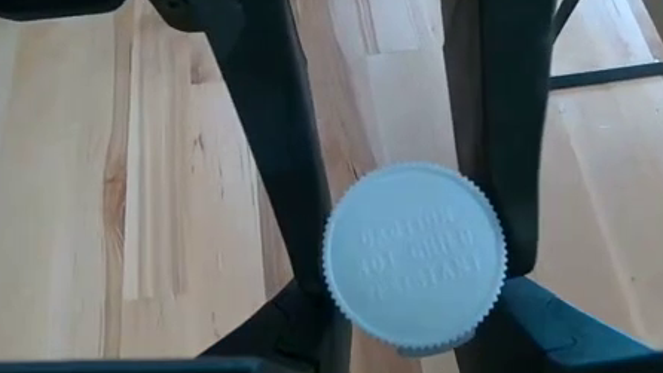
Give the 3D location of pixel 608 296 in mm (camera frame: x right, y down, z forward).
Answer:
(173, 68, 291)

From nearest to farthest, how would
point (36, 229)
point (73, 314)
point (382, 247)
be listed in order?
1. point (382, 247)
2. point (73, 314)
3. point (36, 229)

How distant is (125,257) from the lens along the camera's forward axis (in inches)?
12.25

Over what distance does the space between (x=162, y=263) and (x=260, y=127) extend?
0.817 ft

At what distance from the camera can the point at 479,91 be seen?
77 millimetres

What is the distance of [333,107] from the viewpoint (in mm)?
346

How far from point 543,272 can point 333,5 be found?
0.830 ft

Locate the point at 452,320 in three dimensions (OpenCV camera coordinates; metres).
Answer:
(0.017, 0.019, 0.067)

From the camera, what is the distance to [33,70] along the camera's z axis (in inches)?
14.38

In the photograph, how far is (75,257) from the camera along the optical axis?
1.024 feet

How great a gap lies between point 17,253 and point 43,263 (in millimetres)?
20

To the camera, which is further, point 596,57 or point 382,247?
point 596,57

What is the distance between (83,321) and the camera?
0.30 meters

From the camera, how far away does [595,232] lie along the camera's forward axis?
0.31 meters

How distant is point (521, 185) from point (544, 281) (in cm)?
24.5

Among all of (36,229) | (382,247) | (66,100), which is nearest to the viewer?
(382,247)

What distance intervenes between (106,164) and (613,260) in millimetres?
342

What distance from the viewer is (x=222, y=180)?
0.33 m

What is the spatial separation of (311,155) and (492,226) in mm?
35

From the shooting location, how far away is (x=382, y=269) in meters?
0.07

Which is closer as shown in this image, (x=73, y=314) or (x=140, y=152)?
(x=73, y=314)

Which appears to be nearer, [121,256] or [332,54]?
[121,256]

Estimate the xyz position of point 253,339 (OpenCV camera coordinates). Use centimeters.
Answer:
(-1.0, 2.0, 6.3)
